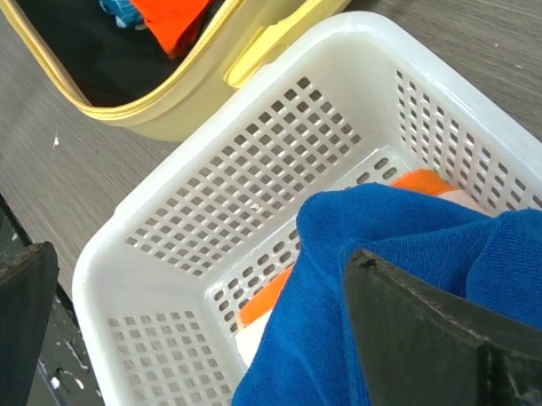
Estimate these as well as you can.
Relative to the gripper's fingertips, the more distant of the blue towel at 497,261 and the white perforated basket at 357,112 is the white perforated basket.
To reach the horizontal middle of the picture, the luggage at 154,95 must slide right.
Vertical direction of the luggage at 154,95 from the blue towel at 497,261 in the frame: up
